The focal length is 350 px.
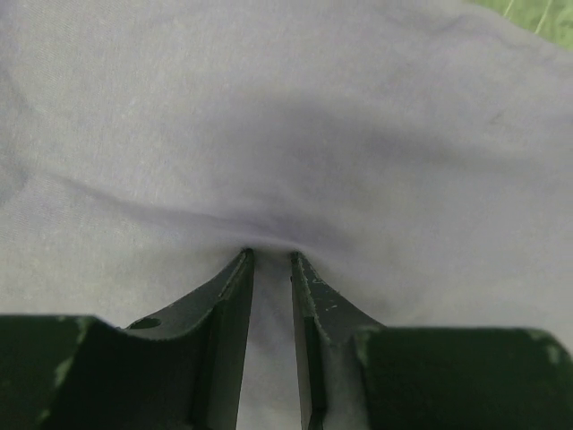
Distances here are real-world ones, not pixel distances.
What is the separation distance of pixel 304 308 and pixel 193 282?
75 mm

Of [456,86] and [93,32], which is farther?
[456,86]

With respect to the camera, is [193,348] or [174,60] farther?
[174,60]

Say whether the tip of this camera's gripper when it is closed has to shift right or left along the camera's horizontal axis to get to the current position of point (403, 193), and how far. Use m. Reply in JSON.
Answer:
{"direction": "right", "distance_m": 0.059}

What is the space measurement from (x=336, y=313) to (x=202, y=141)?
9.0 centimetres

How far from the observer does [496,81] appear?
0.158m

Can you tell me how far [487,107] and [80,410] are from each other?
0.601ft

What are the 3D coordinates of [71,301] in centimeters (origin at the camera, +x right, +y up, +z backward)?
(-8.9, -3.5, -14.5)

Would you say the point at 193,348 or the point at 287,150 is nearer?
the point at 193,348

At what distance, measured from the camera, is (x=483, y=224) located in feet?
0.555

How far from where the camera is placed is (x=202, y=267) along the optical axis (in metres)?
0.154

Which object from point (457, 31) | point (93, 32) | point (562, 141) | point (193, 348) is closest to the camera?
point (193, 348)

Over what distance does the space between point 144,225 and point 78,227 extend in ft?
0.085

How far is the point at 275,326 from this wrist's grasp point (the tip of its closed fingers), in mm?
38

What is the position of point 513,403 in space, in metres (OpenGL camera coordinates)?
(0.020, -0.016, -0.030)

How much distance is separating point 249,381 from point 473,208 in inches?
5.32

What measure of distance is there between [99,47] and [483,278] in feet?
0.651

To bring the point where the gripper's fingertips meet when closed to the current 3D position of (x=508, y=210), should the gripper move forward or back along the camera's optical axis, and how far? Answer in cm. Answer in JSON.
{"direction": "forward", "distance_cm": 2.2}

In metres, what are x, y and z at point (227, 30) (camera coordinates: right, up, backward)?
(-0.022, 0.071, -0.133)

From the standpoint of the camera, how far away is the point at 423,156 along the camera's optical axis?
0.510 feet

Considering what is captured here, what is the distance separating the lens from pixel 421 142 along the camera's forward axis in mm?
157

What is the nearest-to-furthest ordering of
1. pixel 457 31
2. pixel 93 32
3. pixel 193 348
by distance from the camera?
pixel 193 348
pixel 93 32
pixel 457 31

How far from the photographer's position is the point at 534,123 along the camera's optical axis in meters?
0.166

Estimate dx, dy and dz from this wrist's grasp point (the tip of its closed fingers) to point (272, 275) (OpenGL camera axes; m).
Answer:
(0.000, -0.009, -0.011)

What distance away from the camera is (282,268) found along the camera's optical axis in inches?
6.30

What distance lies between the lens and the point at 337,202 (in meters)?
0.153

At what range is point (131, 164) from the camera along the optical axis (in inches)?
5.42
